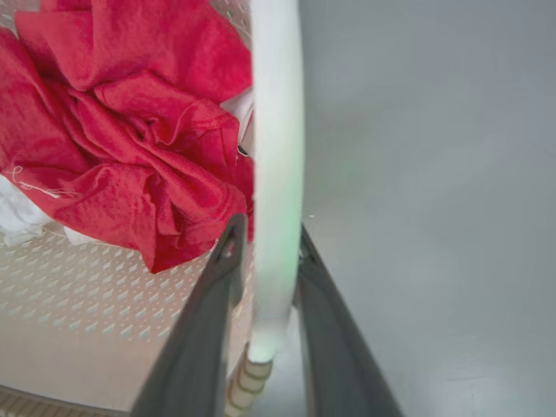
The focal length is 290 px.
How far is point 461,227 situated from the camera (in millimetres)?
245

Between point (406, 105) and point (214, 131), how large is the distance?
149 mm

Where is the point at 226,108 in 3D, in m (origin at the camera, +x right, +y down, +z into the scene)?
(-0.038, -0.073, 0.205)

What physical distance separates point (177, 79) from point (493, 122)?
0.232 metres

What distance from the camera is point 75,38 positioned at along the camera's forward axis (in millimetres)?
166

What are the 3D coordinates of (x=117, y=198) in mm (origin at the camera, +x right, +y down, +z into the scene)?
(-112, -7, 192)

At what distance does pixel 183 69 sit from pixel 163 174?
7.0cm

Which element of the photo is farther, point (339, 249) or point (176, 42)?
point (339, 249)

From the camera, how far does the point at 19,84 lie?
167 mm

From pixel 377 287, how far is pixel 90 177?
251 millimetres

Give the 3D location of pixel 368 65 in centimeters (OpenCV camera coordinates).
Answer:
(6.9, -11.0, 22.0)

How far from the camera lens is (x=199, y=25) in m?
0.174

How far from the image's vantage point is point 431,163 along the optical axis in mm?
234

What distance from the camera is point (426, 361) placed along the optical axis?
0.280m

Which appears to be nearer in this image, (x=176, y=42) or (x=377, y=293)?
(x=176, y=42)

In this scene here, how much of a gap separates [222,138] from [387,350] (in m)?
0.251

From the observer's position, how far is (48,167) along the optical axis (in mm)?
180

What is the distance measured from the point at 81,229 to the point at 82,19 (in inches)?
5.34

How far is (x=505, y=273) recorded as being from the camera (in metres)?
0.251

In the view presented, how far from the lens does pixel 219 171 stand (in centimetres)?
21.0

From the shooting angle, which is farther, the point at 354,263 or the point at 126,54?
the point at 354,263
